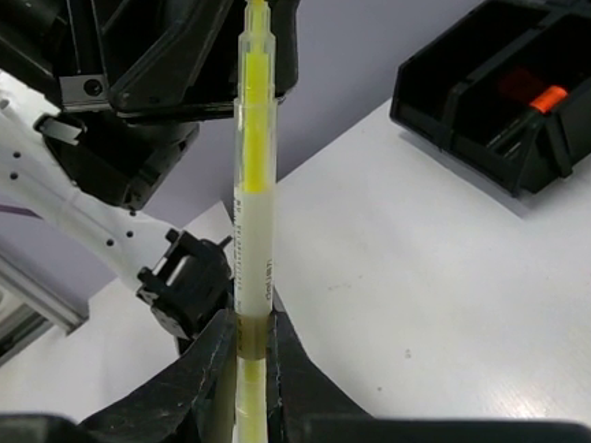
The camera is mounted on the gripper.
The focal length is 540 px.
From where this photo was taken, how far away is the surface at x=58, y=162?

32.6 centimeters

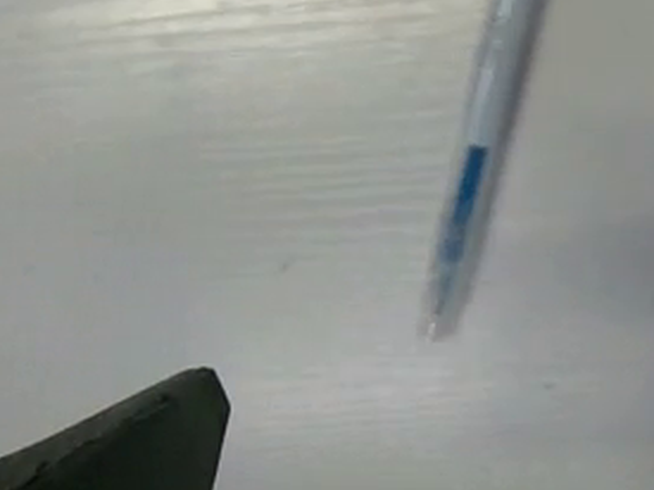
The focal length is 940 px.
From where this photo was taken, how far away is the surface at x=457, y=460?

25.1 centimeters

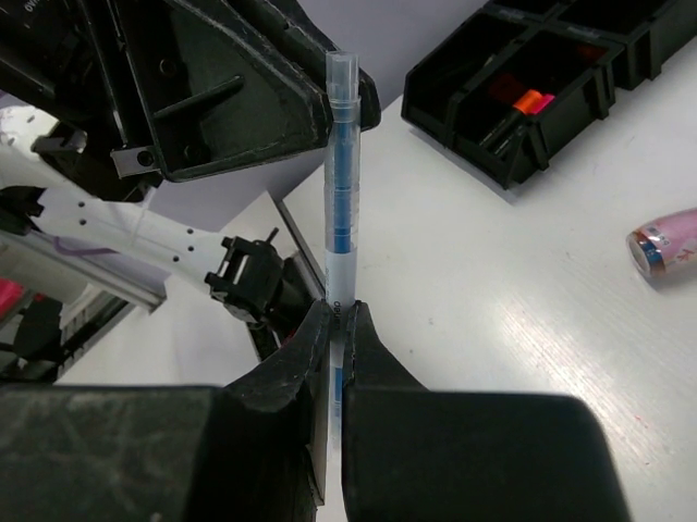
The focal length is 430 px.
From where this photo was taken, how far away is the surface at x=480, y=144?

55.8 centimeters

